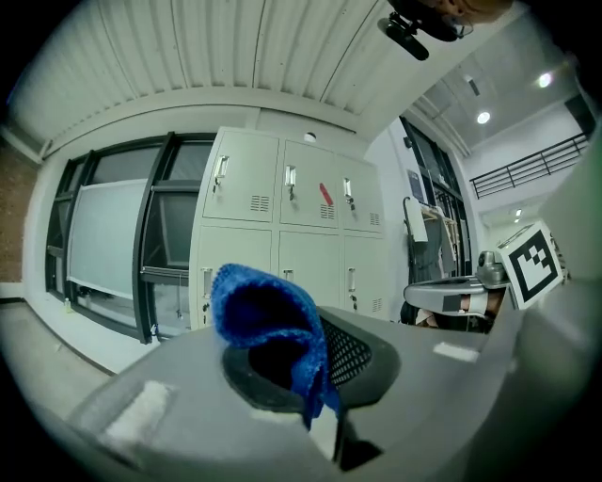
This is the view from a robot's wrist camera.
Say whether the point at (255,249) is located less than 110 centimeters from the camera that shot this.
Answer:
Yes
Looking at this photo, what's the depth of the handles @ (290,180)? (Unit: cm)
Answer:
57.1 centimeters
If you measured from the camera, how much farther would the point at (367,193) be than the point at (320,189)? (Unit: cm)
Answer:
9.6 centimeters
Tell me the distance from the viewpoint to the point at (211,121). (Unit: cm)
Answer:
105.9 centimeters
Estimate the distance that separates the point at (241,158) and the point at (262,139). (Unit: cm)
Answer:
14.6 centimeters
